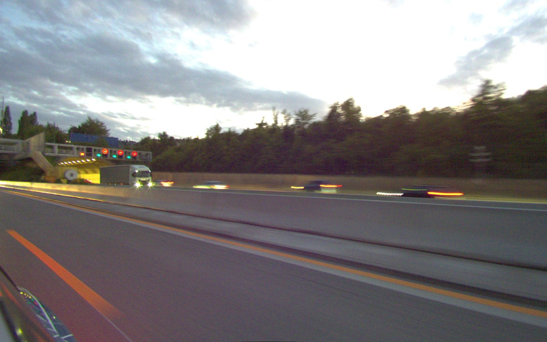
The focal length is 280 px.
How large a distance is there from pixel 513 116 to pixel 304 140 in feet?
98.5

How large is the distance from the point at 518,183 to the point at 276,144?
33.0m

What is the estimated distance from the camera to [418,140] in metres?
35.1

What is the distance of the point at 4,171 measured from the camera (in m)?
64.7

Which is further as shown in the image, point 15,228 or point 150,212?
point 150,212

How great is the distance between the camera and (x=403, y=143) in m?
37.5

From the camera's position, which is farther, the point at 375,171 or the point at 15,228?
the point at 375,171

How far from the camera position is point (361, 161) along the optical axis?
38788mm

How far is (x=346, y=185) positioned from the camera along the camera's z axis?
95.0 feet

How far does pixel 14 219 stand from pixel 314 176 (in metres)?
33.0

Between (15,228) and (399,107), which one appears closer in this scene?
(15,228)

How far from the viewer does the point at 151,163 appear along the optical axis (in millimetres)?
74613

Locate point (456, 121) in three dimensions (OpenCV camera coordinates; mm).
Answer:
(22087, -5575, 33586)

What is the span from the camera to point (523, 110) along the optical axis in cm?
2959

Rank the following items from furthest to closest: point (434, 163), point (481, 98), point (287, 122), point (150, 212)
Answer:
point (287, 122)
point (481, 98)
point (434, 163)
point (150, 212)

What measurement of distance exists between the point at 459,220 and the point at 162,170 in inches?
2967

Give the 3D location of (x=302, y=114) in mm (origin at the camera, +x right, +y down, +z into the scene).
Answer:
(6964, -11542, 60355)

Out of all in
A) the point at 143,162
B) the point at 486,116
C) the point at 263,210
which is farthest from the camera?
the point at 143,162

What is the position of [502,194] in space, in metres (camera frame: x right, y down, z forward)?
(20.87, 2.10, 25.37)

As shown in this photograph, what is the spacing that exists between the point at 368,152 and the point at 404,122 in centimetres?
569

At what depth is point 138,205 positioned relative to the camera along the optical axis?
12356 mm

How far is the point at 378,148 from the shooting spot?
3743 centimetres

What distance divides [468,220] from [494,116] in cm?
3743
